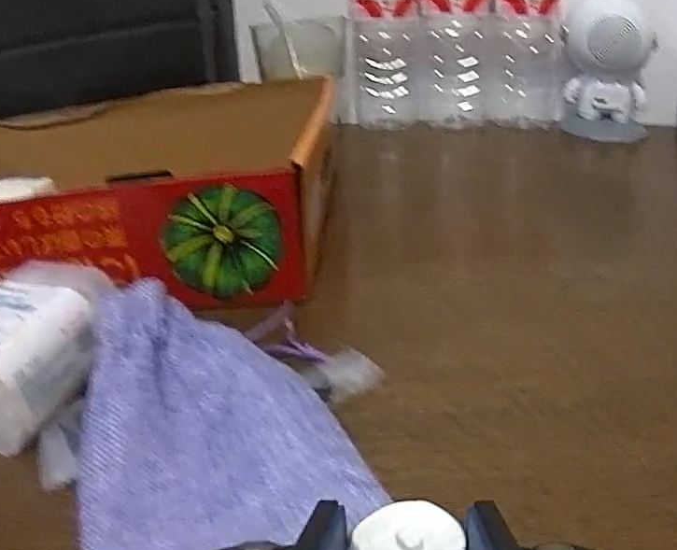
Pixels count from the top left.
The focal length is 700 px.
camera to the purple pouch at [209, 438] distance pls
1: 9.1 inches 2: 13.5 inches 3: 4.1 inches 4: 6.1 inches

1

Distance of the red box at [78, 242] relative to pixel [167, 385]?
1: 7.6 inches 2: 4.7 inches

2

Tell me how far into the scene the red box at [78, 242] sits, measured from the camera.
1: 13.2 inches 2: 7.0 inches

1

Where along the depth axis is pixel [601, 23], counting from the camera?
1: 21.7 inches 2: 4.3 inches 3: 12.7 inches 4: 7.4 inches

1

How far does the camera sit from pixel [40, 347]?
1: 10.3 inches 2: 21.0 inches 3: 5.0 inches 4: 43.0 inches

1

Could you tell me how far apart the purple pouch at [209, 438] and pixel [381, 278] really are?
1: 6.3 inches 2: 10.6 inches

1

